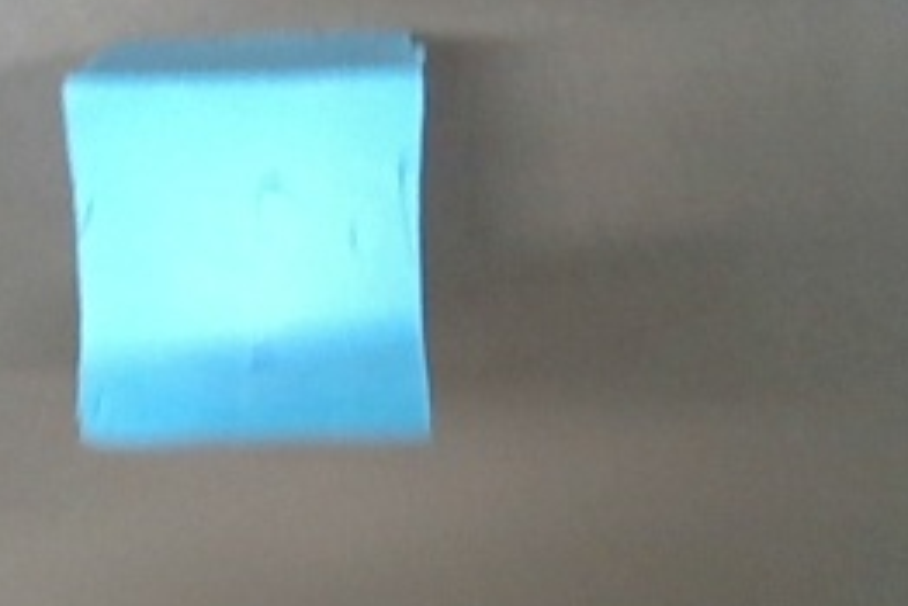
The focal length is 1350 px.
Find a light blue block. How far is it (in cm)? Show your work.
Location: (244, 167)
Endpoints: (78, 244), (417, 234)
Apparent span = √((417 − 78)² + (244 − 234)²) = 339 px
Actual span ≈ 5.5 cm
Distance = focal length × actual span / apparent span = 1350 × 5.5 / 339 = 21.9 cm
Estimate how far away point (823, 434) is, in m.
0.282
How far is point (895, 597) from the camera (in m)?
0.290
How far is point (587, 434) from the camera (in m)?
0.284
